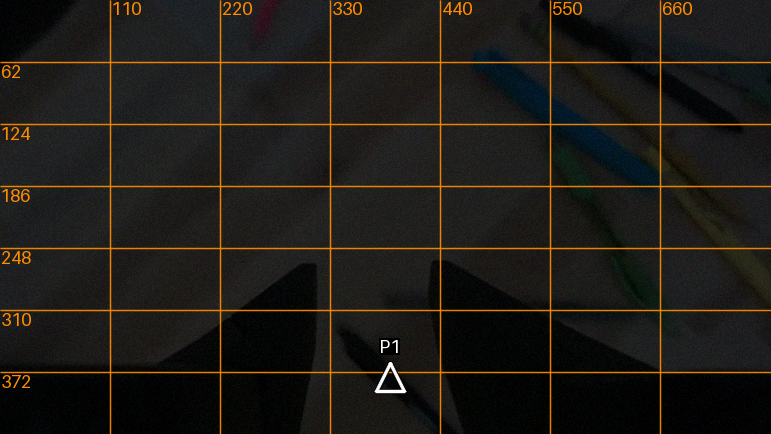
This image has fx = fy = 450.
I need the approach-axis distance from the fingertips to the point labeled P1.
0.127 metres.
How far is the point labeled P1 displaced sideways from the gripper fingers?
0.024 metres right.
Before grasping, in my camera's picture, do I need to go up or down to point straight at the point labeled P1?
Down.
